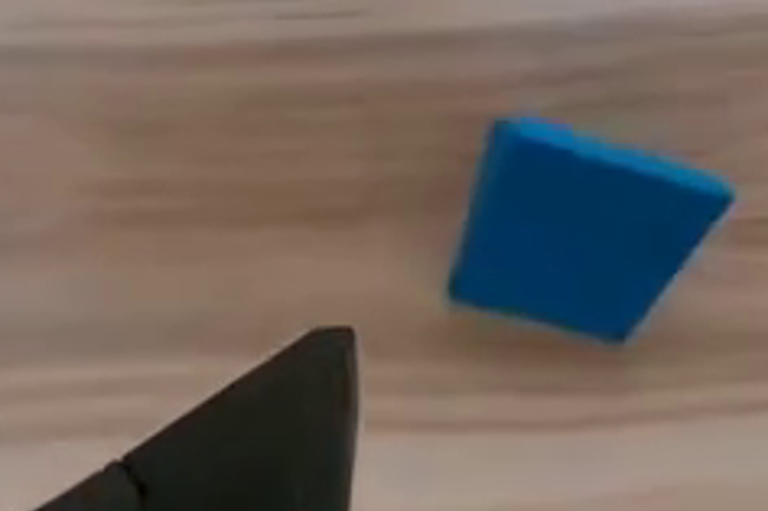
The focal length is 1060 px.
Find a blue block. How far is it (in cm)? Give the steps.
Location: (593, 216)
Edges: (473, 204), (684, 260)
Apparent size = sqrt((684 - 473)^2 + (260 - 204)^2) = 218 px
Real size: about 3.1 cm
Distance = focal length * real size / apparent size = 1060 * 3.1 / 218 = 15.1 cm
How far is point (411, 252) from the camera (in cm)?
16.2
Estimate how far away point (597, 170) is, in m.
0.144
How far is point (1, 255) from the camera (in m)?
0.156
